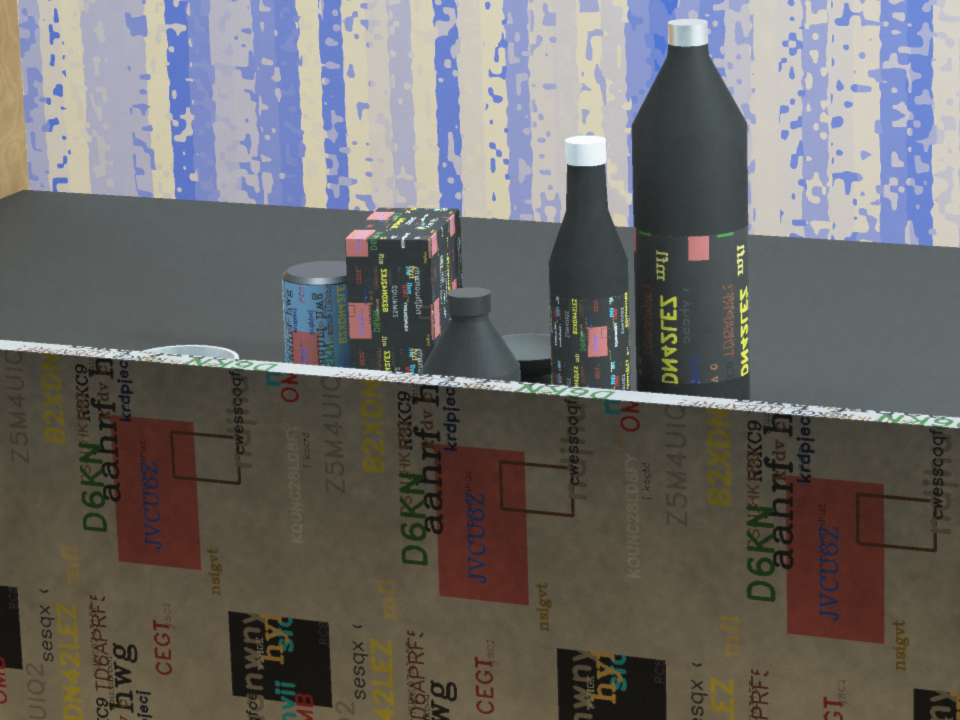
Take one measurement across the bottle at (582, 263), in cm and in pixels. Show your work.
Actual size ≈ 5.9 cm
Edges: (549, 264), (627, 262)
Size in pixels = √((627 - 549)² + (264 - 262)²) = 78 px
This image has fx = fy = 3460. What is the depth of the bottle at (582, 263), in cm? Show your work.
Distance = focal length × actual size / size in pixels = 3460 × 5.9 / 78 = 261.7 cm
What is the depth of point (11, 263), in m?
3.282
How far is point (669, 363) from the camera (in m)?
2.640
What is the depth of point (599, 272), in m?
2.591
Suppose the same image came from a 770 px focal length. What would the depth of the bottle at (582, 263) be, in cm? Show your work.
Distance = focal length × actual size / size in pixels = 770 × 5.9 / 78 = 58.2 cm
